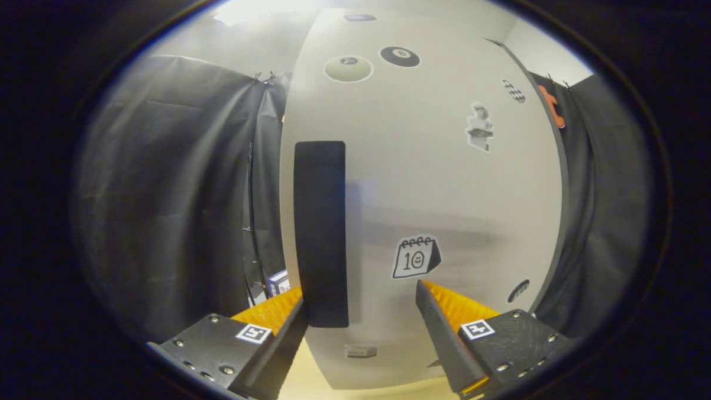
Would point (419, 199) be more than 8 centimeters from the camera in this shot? yes
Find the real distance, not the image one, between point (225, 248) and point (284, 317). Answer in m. Close to 0.805 meters.
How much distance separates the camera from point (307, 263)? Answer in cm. Depth: 11.2 centimeters.
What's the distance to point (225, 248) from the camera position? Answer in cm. I'd estimate 67.7 centimeters.
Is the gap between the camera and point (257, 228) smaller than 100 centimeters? yes
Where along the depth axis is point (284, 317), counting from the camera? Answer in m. Approximately 0.087 meters.
